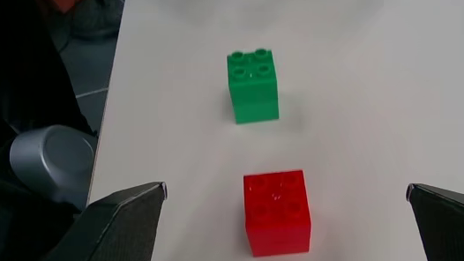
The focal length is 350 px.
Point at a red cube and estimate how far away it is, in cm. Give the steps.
Location: (277, 212)
Edge pixels: (245, 216), (309, 210)
Size in pixels = √((309 − 245)² + (216 − 210)²) = 64 px
Physical size ≈ 2.8 cm
Depth = focal length × physical size / size in pixels = 350 × 2.8 / 64 = 15.3 cm
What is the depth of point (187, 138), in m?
0.231
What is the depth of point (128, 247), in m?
0.075
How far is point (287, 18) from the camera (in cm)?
30.4
